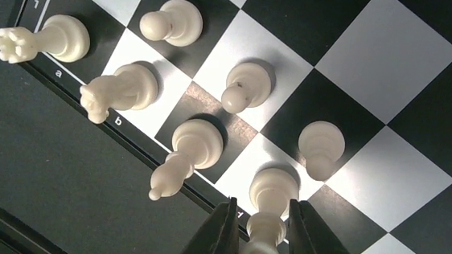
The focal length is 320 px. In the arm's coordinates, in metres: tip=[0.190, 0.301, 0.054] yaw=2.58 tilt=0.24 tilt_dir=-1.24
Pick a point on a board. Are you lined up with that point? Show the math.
Board: pixel (378, 16)
Going straight down, the gripper lands at: (263, 214)
Offset right in the picture: about 0.031 m
Offset up in the picture: about 0.057 m
Picture right, in the arm's axes = (cos(yaw), sin(yaw)) = (cos(2.58), sin(2.58)) = (-0.846, 0.533)
Picture up, in the arm's axes = (-sin(yaw), cos(yaw)) = (-0.533, -0.846)
Move = offset right * picture right + offset up * picture up = 0.031 * (-0.846, 0.533) + 0.057 * (-0.533, -0.846) = (-0.057, -0.032) m
Goal = tip + move = (0.190, 0.301) + (-0.057, -0.032) = (0.133, 0.269) m
Length of the move = sqrt((-0.057)^2 + (-0.032)^2) = 0.065 m
Lined up (within 0.02 m)? 0.065 >= 0.02, so no
